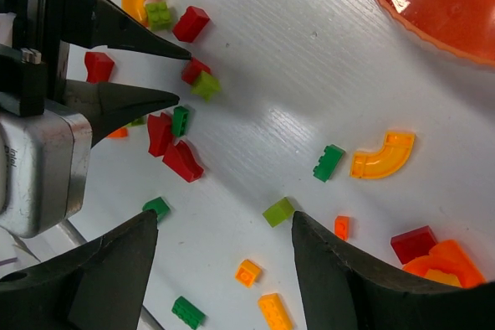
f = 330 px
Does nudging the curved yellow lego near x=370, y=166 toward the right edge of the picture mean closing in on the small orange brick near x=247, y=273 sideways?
No

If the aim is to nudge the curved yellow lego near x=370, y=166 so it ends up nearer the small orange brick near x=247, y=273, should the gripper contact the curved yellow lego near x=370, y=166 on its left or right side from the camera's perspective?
Right

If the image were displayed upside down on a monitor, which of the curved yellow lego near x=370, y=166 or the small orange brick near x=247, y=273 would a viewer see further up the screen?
The small orange brick

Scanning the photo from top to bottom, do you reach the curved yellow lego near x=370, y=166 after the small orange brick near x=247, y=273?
No

